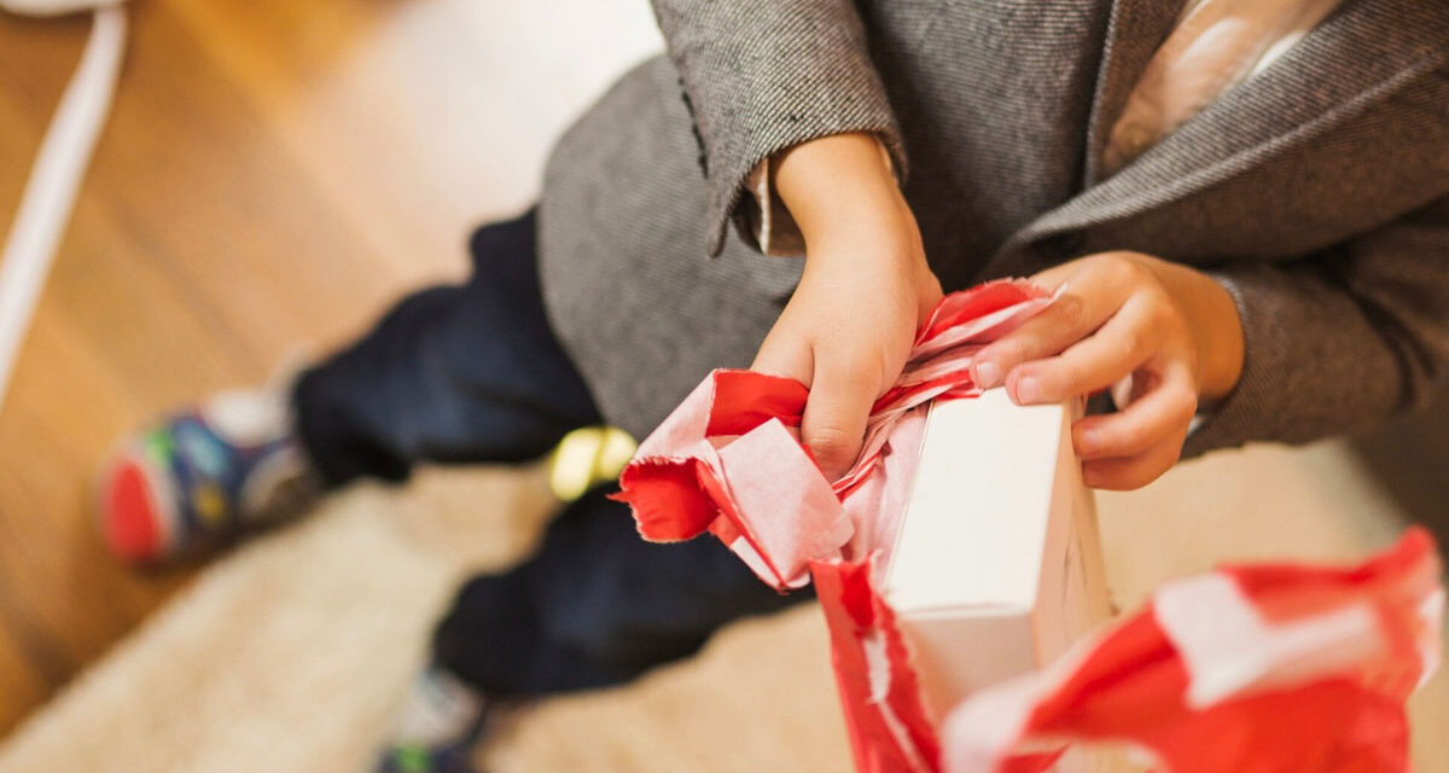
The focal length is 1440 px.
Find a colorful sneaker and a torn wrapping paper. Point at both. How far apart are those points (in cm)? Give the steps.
Colorful sneaker: pixel (205, 477), depth ~ 91.6 cm
Torn wrapping paper: pixel (814, 517), depth ~ 41.0 cm
Difference across the image ~ 35.7 cm
Depth difference = 91.6 - 41.0 = 50.6 cm
Total distance = sqrt(difference across the image**2 + depth difference**2) = sqrt(35.7**2 + 50.6**2) = 61.9 cm
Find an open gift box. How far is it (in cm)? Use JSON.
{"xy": [995, 553], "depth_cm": 38.0}
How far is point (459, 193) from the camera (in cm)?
107.7
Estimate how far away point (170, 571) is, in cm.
92.8
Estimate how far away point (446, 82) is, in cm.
111.4
